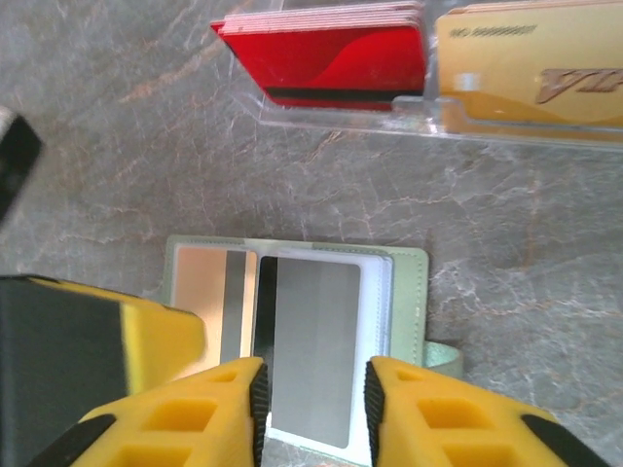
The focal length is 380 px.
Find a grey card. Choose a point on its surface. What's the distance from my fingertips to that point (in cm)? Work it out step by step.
Where the fingertips would meet: at (316, 373), depth ~ 9.3 cm
Grey card: at (316, 291), depth ~ 18.8 cm
Ahead = object depth - fingertip depth = 18.8 - 9.3 = 9.5 cm
Right of the fingertips ~ 0.0 cm
Down from the fingertips ~ -0.5 cm
Total distance = sqrt(ahead**2 + right**2 + down**2) = sqrt(9.5**2 + 0.0**2 + (-0.5)**2) = 9.5 cm
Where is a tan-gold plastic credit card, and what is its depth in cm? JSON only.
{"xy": [522, 65], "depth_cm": 12.8}
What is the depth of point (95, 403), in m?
0.116
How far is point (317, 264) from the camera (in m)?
0.189
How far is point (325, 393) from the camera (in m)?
0.184
